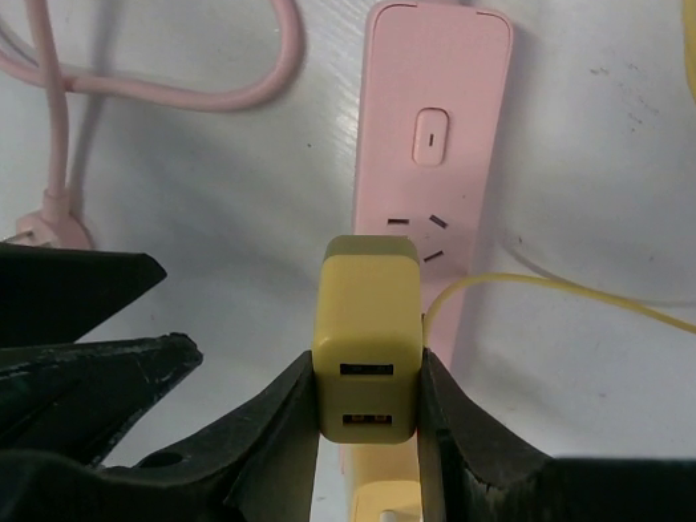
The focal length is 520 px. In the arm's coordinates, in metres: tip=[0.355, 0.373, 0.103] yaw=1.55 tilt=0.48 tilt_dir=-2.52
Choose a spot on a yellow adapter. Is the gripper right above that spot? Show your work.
Yellow adapter: pixel (367, 344)
Spot straight below the gripper: (419, 277)
Error right in the image ≈ 0.007 m (measured parallel to the ground, though from here the point appears left of the landing spot)
Error up in the image ≈ 0.019 m (measured parallel to the ground, though from here the point appears below the landing spot)
Image right, in the arm's axes = (cos(yaw), sin(yaw)) = (cos(1.55), sin(1.55)) = (0.021, 1.000)
Image up, in the arm's axes = (-sin(yaw), cos(yaw)) = (-1.000, 0.021)
Move = error right × image right + error up × image up = 0.007 × (0.021, 1.000) + 0.019 × (-1.000, 0.021) = (-0.019, 0.007) m
Target = tip + move = (0.355, 0.373) + (-0.019, 0.007) = (0.336, 0.380) m
Length of the move = √((-0.019)² + 0.007²) = 0.02025 m
Lined up (within 0.02 m)? 0.02025 ≥ 0.02, so no
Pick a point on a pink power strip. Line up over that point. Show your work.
Pink power strip: pixel (437, 56)
Spot straight below the gripper: (419, 277)
Error right in the image ≈ 0.003 m
Error up in the image ≈ 0.076 m
Image right, in the arm's axes = (cos(yaw), sin(yaw)) = (cos(1.55), sin(1.55)) = (0.021, 1.000)
Image up, in the arm's axes = (-sin(yaw), cos(yaw)) = (-1.000, 0.021)
Move = error right × image right + error up × image up = 0.003 × (0.021, 1.000) + 0.076 × (-1.000, 0.021) = (-0.076, 0.005) m
Target = tip + move = (0.355, 0.373) + (-0.076, 0.005) = (0.279, 0.378) m
Length of the move = √((-0.076)² + 0.005²) = 0.076 m
Lined up before the move (within 0.02 m)? 0.076 ≥ 0.02, so no
